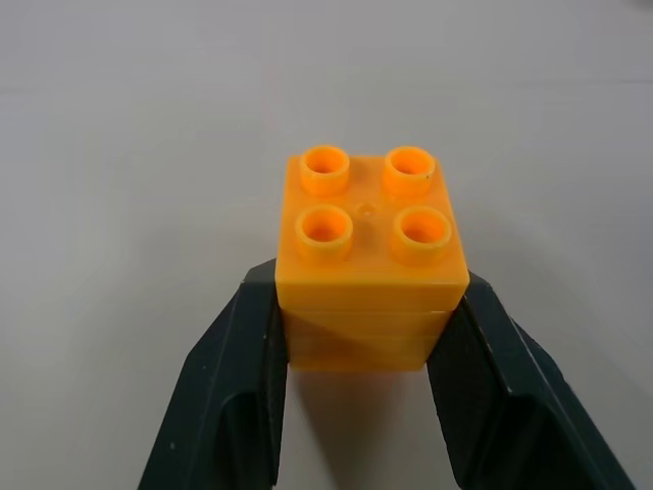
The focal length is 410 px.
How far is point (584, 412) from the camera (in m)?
0.06
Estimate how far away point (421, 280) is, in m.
0.07
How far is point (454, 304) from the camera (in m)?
0.07
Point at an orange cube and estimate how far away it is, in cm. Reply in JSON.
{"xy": [372, 278], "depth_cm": 6.8}
